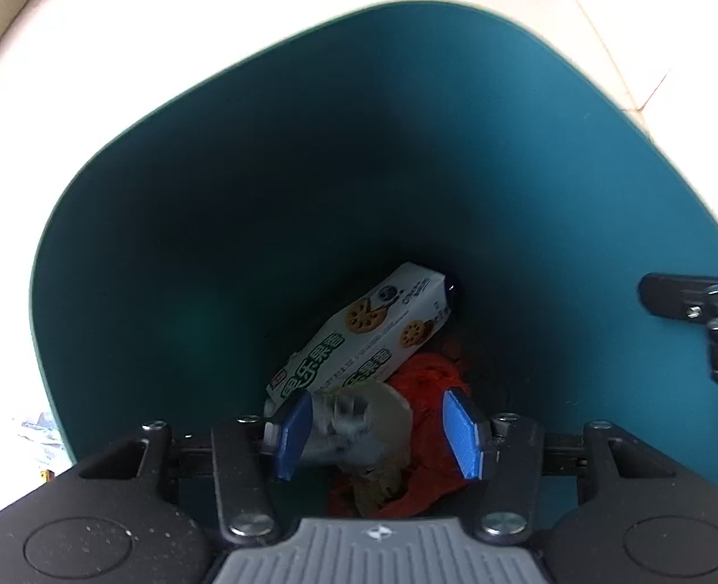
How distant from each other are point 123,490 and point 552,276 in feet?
0.766

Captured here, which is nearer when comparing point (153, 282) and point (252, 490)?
point (252, 490)

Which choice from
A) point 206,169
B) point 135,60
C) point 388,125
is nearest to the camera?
point 206,169

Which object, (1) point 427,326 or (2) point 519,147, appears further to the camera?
(1) point 427,326

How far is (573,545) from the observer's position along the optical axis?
1.97 inches

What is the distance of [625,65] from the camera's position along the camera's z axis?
19.35 inches

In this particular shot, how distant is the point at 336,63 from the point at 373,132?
0.052 meters

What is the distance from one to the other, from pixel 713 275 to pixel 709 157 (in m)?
0.387

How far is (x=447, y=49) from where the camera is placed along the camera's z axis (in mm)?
169

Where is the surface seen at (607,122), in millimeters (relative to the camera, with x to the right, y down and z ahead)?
(98, -68, 141)

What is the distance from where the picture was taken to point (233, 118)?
0.549 feet

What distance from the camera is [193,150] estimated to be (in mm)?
168

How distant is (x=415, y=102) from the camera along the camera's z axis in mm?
201

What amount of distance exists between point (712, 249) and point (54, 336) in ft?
0.786

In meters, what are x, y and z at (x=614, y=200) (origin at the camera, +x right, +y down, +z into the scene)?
(0.110, -0.040, 0.160)

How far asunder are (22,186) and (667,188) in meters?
0.740

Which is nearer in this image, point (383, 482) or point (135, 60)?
point (383, 482)

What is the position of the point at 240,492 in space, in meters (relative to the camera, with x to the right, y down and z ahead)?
(-0.022, 0.036, 0.069)

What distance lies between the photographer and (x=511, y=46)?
0.508 ft

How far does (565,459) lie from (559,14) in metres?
0.756

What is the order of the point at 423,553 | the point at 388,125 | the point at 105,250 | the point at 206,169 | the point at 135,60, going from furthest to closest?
the point at 135,60, the point at 388,125, the point at 206,169, the point at 105,250, the point at 423,553

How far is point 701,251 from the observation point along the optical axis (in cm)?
12.6

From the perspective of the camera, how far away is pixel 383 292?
0.358 meters
